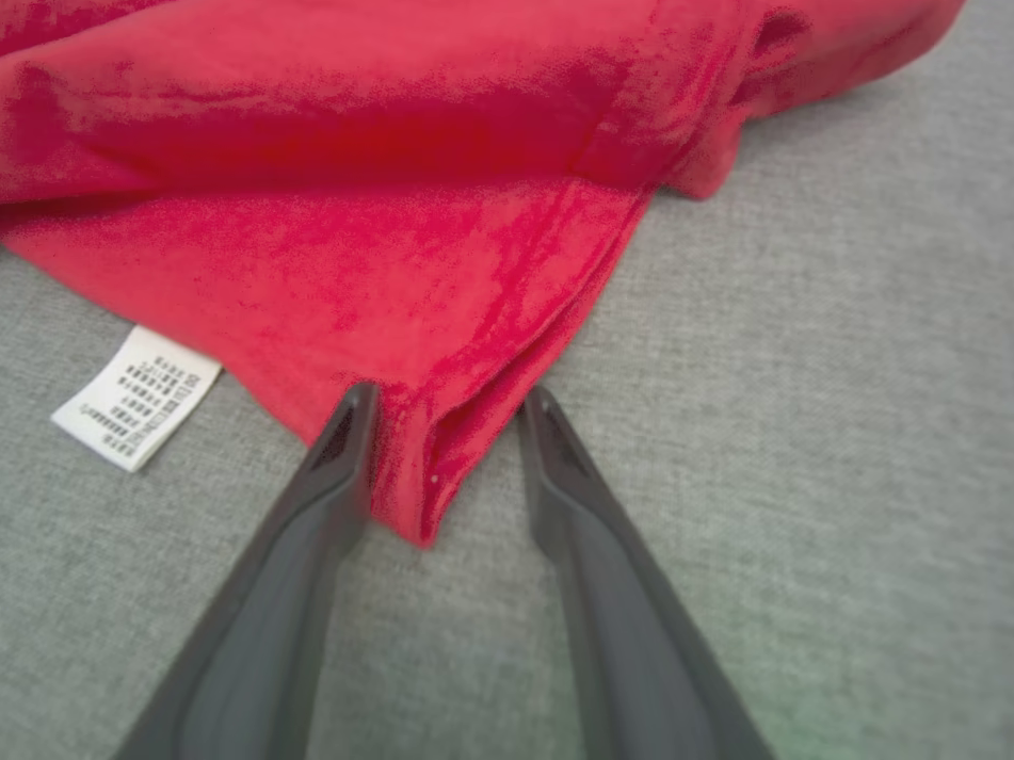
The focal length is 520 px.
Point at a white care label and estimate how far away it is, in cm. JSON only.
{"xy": [150, 385], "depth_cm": 10.7}
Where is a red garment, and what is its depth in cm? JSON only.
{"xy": [331, 177], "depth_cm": 12.1}
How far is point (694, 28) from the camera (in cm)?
9.2
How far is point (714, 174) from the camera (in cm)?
11.3
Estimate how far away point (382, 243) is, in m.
0.12
